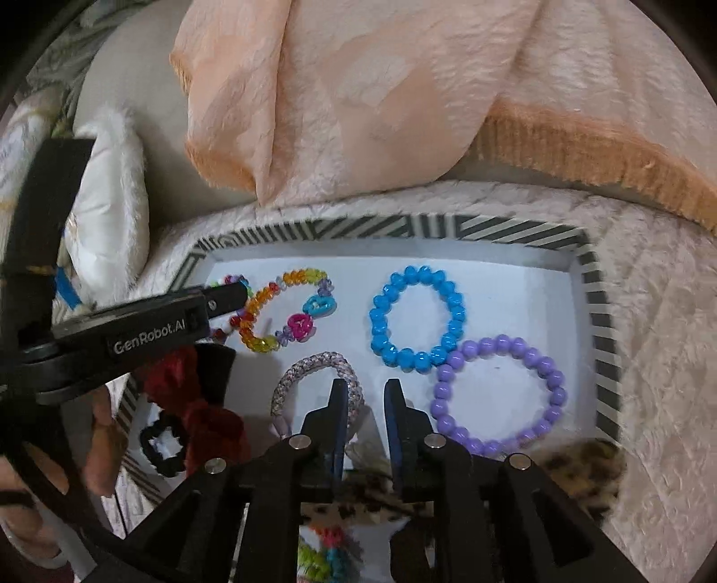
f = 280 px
Depth to the spot at 384,547, please.
[A] 0.016 m
[B] 0.104 m
[C] 0.056 m
[D] 0.030 m
B
From where this photo was taken, how far away is the spot at 386,265?
[A] 0.188 m
[B] 0.310 m
A
Which has more distance from the camera: the spot at 429,154 or the spot at 461,117?
[A] the spot at 461,117
[B] the spot at 429,154
B
What's the distance to the spot at 434,243 from the camera position?
[A] 0.364 m
[B] 0.169 m
B
Determine whether the spot at 317,393 is located at a distance greater than 0.4 m from the camera.
[A] Yes
[B] No
B
How far off is the spot at 429,506 from whoever took this picture?
[A] 0.092 m
[B] 0.024 m
[C] 0.038 m
[D] 0.059 m
A
What's the as-the-crow-flies distance from the spot at 461,117 to the spot at 384,547?
[A] 0.711 m
[B] 0.267 m
[C] 0.436 m
B
